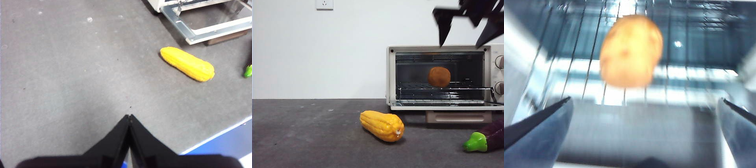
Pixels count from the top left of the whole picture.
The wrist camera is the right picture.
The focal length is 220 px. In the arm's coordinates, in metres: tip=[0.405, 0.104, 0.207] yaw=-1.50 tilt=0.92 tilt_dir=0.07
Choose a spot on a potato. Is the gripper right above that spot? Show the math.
Potato: at (630, 51)
Where the gripper would land: (647, 157)
Offset right in the image: about -0.018 m
Offset up in the image: about 0.075 m
Image right, in the arm's axes = (cos(yaw), sin(yaw)) = (cos(-1.50), sin(-1.50)) = (0.071, -0.997)
Image up, in the arm's axes = (-sin(yaw), cos(yaw)) = (0.997, 0.071)
Move = offset right * image right + offset up * image up = -0.018 * (0.071, -0.997) + 0.075 * (0.997, 0.071) = (0.073, 0.023) m
Goal = tip + move = (0.405, 0.104) + (0.073, 0.023) = (0.478, 0.127) m
Length of the move = sqrt(0.073^2 + 0.023^2) = 0.077 m
Lined up (within 0.02 m)? 0.077 >= 0.02, so no
